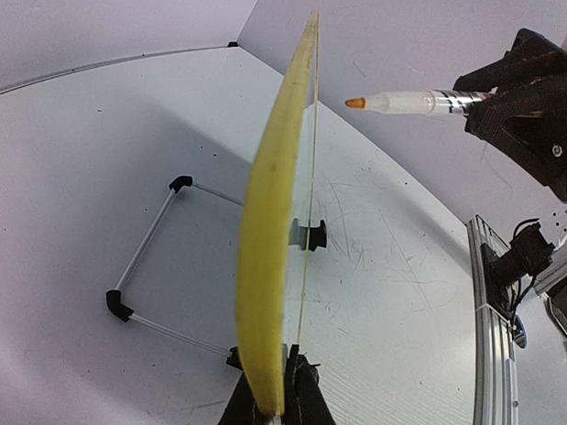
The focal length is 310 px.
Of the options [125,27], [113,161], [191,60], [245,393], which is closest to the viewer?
[245,393]

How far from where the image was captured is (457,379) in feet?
1.05

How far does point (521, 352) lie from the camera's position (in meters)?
0.42

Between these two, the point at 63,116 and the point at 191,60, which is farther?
the point at 191,60

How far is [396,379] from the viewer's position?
0.28m

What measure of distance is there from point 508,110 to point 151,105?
406 mm

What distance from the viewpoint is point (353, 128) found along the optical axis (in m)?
0.67

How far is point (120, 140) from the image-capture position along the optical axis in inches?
12.40

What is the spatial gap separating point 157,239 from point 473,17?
2.302ft

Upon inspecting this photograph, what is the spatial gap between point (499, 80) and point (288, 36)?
2.210 feet

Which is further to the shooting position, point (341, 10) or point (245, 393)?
point (341, 10)

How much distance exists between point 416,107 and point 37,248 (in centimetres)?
27.1

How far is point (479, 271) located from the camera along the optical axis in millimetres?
524

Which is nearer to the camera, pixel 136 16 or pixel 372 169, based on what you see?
pixel 136 16

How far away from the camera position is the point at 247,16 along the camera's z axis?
679 millimetres

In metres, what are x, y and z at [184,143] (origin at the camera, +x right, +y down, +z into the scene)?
(-0.121, -0.085, 0.364)

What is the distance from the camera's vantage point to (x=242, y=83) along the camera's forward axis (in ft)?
1.82

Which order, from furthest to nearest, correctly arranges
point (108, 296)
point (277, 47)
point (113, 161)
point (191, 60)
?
point (277, 47)
point (191, 60)
point (113, 161)
point (108, 296)

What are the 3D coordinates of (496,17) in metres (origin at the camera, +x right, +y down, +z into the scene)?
(0.446, -0.403, 0.456)

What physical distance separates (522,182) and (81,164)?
831 mm

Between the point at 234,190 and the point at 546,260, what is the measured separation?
0.55 m

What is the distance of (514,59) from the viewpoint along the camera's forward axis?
0.11 m

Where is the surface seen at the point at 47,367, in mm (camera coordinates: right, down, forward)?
(-156, 104, 148)
